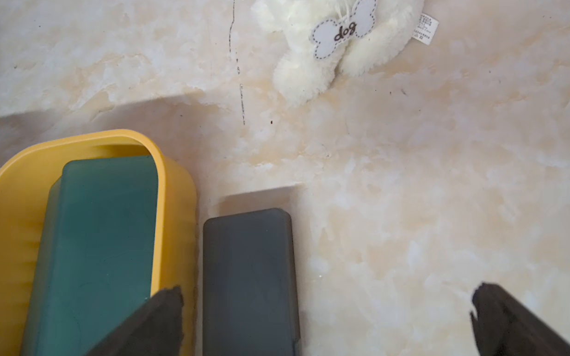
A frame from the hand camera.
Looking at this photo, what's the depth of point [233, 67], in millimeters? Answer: around 327 millimeters
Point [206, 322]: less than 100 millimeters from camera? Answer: no
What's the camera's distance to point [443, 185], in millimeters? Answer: around 246 millimeters
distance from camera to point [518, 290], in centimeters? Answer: around 21.8 centimeters
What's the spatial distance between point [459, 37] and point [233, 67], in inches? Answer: around 9.0 inches
